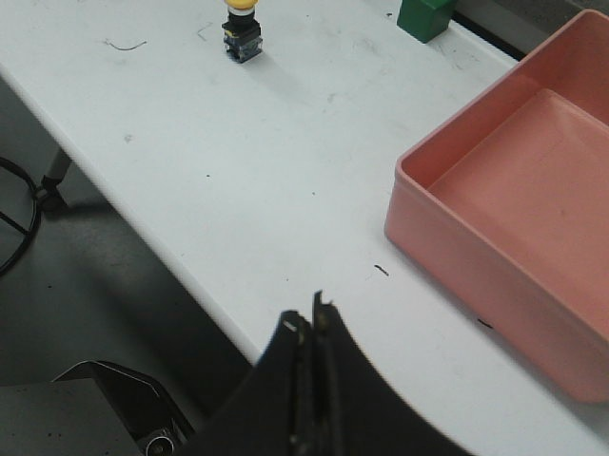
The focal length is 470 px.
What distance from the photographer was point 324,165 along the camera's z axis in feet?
1.582

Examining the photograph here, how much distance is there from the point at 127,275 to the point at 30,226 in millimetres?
281

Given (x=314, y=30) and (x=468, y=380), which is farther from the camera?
(x=314, y=30)

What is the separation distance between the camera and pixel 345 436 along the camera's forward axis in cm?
6.4

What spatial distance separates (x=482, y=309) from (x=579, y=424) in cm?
11.0

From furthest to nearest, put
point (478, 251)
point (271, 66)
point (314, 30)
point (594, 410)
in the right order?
point (314, 30) → point (271, 66) → point (594, 410) → point (478, 251)

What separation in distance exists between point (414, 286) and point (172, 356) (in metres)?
0.777

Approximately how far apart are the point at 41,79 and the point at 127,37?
4.27 inches

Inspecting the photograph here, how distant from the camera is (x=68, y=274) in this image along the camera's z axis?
3.699 feet

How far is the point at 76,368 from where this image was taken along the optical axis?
0.924m

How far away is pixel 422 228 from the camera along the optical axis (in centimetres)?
38.1

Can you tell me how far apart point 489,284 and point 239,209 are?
0.749ft

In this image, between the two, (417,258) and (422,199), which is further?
(417,258)

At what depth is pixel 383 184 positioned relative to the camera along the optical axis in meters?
0.474

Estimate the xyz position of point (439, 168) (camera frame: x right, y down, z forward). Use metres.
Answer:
(0.133, -0.047, 0.454)

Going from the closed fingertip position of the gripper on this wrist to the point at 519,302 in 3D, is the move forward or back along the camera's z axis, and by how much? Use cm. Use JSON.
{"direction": "forward", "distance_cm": 23.1}

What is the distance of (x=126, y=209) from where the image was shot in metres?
0.439

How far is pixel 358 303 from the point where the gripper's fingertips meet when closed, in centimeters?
29.8

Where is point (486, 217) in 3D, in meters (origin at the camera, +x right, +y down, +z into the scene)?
(0.179, 0.000, 0.455)

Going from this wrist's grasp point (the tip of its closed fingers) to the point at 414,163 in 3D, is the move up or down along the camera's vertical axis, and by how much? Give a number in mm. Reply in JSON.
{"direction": "up", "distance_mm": 76}

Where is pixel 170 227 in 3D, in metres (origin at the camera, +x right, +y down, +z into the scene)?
(-0.120, 0.010, 0.431)

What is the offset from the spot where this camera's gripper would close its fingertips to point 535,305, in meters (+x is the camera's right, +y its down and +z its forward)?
(0.162, 0.031, 0.217)

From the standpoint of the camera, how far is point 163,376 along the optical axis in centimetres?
102.2

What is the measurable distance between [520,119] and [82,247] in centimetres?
103.1

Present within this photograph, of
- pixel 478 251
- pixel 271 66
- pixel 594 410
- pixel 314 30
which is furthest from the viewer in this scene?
pixel 314 30

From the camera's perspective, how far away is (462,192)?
0.468 metres
